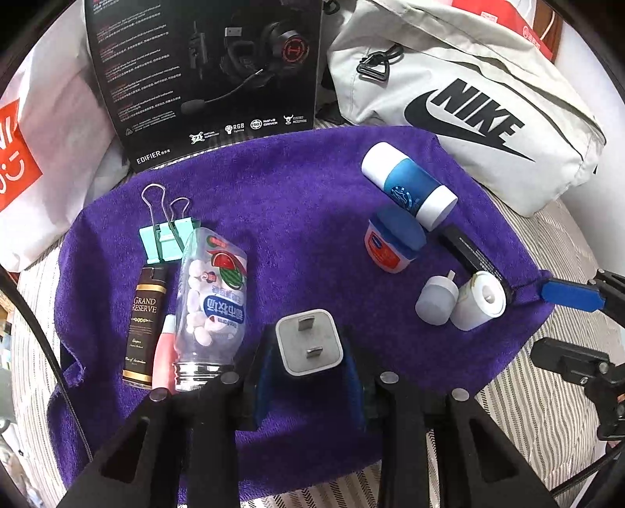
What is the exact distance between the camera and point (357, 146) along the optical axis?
18.6 centimetres

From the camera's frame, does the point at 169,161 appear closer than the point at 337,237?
No

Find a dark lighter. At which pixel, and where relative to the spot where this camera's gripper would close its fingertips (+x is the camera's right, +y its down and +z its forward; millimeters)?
(143,328), offset (-97, -1, -17)

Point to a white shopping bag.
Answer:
[47,129]

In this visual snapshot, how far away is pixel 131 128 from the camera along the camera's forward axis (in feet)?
0.50

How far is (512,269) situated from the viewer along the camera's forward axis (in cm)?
13.9

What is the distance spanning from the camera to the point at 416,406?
61 mm

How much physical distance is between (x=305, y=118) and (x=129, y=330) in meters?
0.25

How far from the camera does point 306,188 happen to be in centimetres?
18.1

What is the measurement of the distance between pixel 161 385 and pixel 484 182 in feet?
1.09

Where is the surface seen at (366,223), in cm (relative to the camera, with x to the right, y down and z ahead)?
(4.2, -3.4, 16.8)

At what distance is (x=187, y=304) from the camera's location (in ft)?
0.32

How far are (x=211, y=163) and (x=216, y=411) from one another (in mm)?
164

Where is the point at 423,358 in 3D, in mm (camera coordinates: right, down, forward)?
(68, 52, 123)

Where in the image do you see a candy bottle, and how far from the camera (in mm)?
(211, 301), 102 mm

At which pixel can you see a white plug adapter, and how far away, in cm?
(309, 342), 10.1 cm

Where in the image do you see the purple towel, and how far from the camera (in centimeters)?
[297,203], 17.4 centimeters

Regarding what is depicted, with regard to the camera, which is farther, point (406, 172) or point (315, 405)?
point (406, 172)

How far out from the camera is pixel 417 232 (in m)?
0.12

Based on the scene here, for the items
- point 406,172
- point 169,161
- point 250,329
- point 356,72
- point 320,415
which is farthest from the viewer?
point 169,161

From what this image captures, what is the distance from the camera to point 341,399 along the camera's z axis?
112 mm

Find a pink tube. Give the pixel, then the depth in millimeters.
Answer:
[164,356], 102 millimeters

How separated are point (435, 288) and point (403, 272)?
0.099 feet
